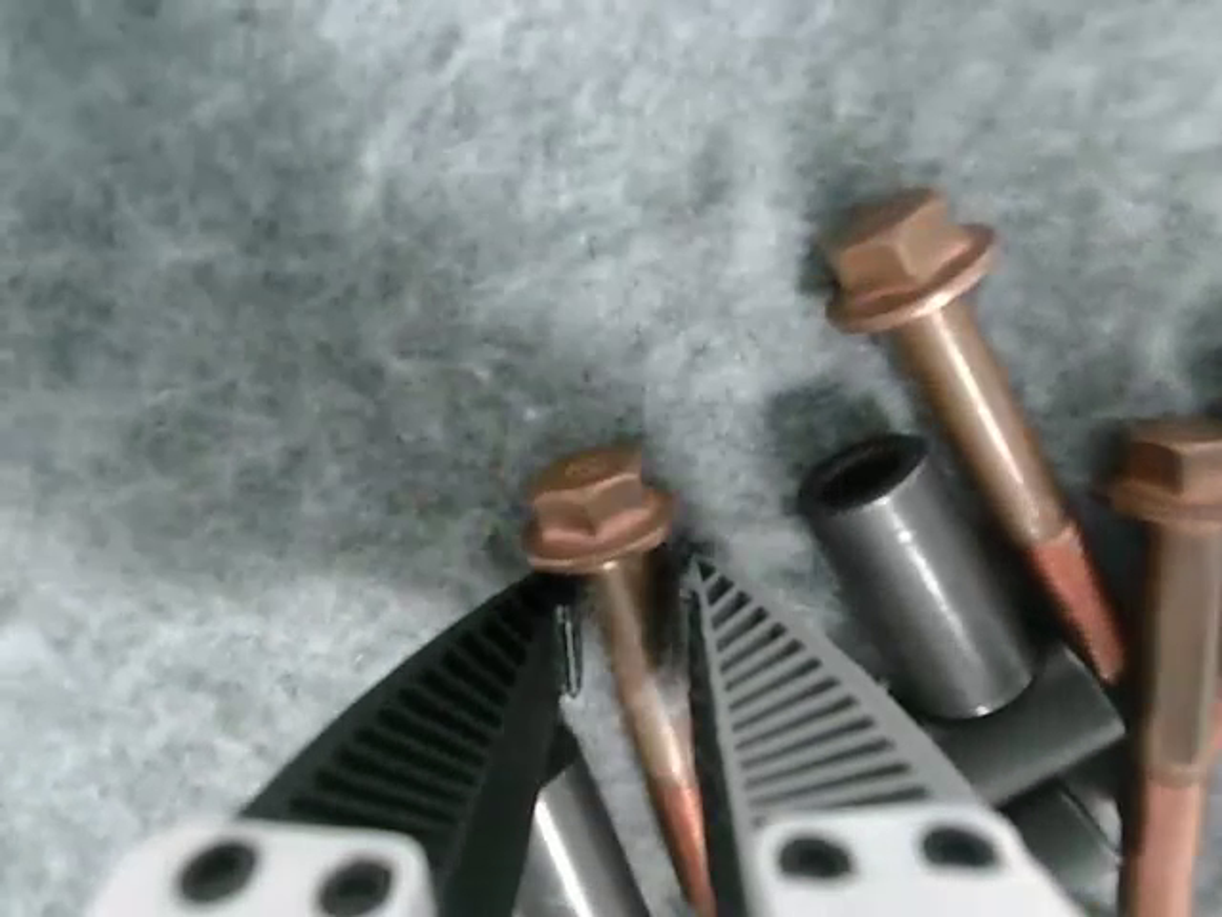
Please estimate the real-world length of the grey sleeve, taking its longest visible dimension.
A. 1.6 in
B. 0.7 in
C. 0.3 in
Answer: A
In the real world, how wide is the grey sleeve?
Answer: 0.8 in
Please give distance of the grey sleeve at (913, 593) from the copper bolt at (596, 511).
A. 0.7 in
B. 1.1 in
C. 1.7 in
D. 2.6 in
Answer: C
